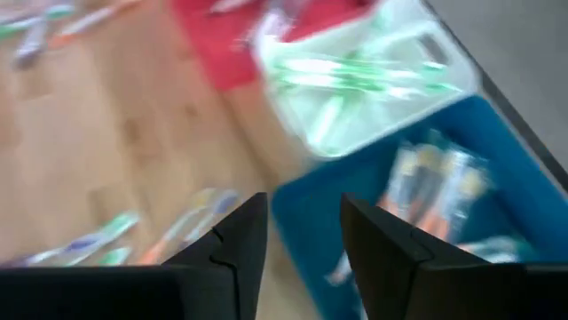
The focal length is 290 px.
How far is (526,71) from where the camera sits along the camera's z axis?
5.022 ft

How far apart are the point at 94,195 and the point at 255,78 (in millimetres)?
215

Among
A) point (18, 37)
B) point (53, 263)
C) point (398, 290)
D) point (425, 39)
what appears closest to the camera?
point (398, 290)

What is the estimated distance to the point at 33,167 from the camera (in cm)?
29.1

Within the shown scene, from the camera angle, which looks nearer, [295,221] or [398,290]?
[398,290]

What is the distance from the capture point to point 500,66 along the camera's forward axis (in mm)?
1527

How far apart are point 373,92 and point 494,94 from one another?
1.544 metres

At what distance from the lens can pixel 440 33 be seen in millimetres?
296

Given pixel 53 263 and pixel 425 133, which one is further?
pixel 425 133

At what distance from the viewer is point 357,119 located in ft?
0.991

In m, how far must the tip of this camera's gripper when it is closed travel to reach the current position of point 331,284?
0.203

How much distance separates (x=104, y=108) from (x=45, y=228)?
135 mm

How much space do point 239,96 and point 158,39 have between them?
12.7cm

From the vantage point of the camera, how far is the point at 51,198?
28.4 centimetres

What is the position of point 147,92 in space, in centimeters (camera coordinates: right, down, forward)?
(-15.5, -7.7, 33.2)

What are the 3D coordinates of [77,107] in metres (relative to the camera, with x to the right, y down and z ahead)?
(-0.226, -0.058, 0.317)

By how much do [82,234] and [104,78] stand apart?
0.175m

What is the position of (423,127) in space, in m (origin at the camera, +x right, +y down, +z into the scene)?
(0.156, -0.035, 0.319)

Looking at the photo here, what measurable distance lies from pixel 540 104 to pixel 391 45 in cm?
168.3

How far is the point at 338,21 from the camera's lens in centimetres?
31.5

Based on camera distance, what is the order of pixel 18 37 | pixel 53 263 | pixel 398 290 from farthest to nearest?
pixel 18 37 > pixel 53 263 > pixel 398 290

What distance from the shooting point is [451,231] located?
11.40 inches

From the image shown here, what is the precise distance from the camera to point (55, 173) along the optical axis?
0.957ft

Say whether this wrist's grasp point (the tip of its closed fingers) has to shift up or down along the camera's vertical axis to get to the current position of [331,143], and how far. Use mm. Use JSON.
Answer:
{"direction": "up", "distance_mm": 34}

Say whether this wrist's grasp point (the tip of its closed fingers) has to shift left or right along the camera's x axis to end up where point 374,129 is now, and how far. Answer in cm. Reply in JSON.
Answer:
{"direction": "right", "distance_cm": 8.2}

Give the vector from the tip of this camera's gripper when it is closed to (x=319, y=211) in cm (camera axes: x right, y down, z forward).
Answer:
(2.8, 3.6, 19.6)

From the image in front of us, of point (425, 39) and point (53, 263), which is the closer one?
point (53, 263)
